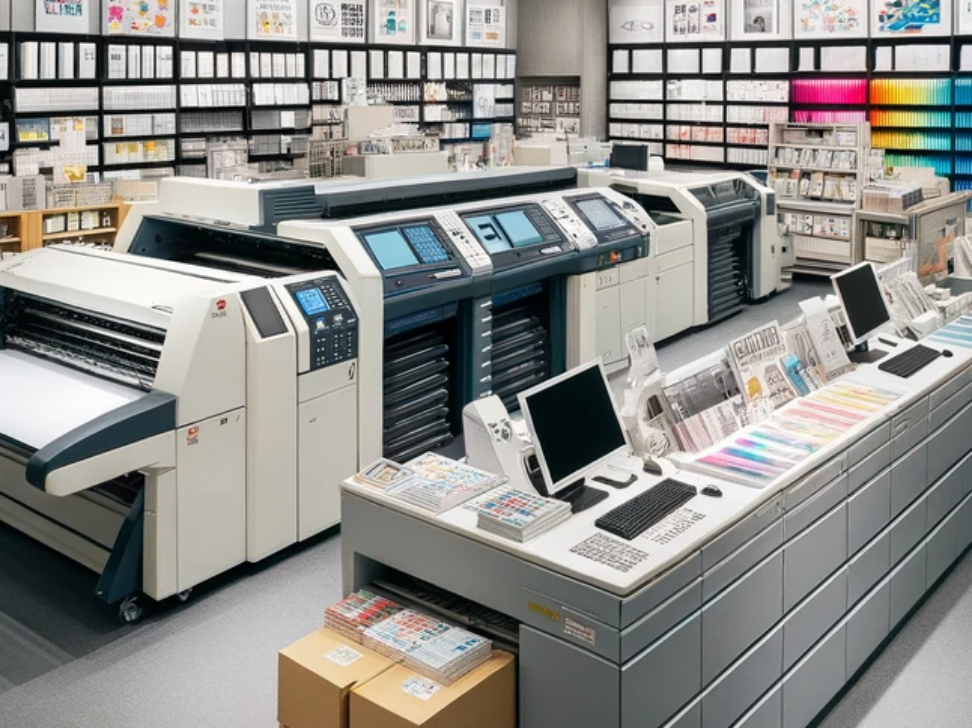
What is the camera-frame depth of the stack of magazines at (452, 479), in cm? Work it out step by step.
Edge pixels: (385, 494), (504, 482)
Actual size across the view ≈ 33.5 cm
Apparent size = √((504 − 385)² + (494 − 482)²) = 120 px
Focal length ≈ 1010 px
Distance from the camera = focal length × actual size ÷ apparent size = 1010 × 33.5 ÷ 120 = 282.0 cm
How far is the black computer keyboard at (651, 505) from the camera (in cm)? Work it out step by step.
Edge pixels: (608, 532), (688, 484)
Actual size across the view ≈ 24.4 cm
Apparent size = √((688 − 608)² + (532 − 484)²) = 93 px
Distance from the camera = focal length × actual size ÷ apparent size = 1010 × 24.4 ÷ 93 = 265.0 cm
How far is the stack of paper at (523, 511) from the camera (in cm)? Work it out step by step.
Edge pixels: (475, 501), (559, 523)
Actual size across the view ≈ 22.1 cm
Apparent size = √((559 − 475)² + (523 − 501)²) = 87 px
Distance from the camera = focal length × actual size ÷ apparent size = 1010 × 22.1 ÷ 87 = 256.6 cm
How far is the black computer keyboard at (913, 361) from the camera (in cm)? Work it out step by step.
Edge pixels: (887, 372), (937, 349)
Actual size across the view ≈ 22.4 cm
Apparent size = √((937 − 887)² + (372 − 349)²) = 55 px
Distance from the camera = focal length × actual size ÷ apparent size = 1010 × 22.4 ÷ 55 = 411.3 cm
